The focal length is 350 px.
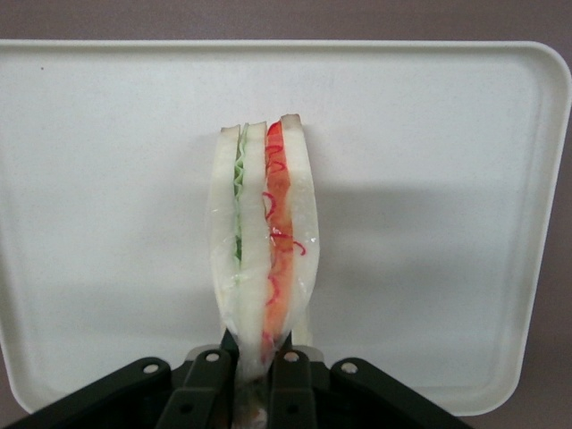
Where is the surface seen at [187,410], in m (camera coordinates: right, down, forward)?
(-0.025, 0.048, 0.086)

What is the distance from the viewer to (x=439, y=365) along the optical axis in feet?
0.873

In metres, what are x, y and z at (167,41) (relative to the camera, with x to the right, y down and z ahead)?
(-0.071, -0.105, 0.203)

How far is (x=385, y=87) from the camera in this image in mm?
216

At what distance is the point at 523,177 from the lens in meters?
0.231

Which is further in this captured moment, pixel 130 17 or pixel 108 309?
pixel 108 309

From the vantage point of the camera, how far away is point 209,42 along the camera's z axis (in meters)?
0.204

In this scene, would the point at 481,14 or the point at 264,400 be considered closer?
the point at 264,400

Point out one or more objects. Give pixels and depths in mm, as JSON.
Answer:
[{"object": "sandwich", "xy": [264, 241], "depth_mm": 141}, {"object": "tray", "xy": [107, 223], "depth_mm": 235}]

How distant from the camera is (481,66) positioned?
0.700 ft

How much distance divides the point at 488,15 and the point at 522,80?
4.5 centimetres

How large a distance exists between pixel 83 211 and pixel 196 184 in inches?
3.12

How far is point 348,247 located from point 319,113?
9.2 cm

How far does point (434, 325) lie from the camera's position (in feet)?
0.845

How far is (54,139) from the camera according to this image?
22.1 centimetres

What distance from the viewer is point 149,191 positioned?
0.230 metres

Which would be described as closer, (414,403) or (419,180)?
(414,403)

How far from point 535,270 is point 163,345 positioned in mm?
276
